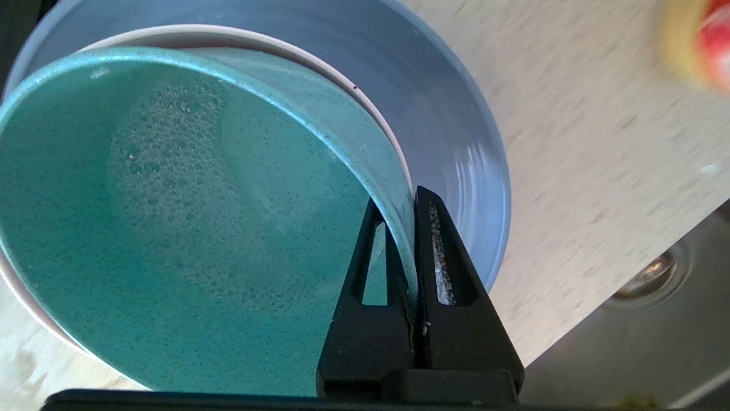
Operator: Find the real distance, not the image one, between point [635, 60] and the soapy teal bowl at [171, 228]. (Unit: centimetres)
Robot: roughly 23 centimetres
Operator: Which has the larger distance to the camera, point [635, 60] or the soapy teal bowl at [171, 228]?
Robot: the soapy teal bowl at [171, 228]
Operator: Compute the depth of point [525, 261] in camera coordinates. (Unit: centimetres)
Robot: roughly 20 centimetres
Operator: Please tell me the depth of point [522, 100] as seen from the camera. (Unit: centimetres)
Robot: roughly 16 centimetres
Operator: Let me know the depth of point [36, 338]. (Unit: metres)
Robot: roughly 0.21 metres
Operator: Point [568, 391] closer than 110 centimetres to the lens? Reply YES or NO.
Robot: YES
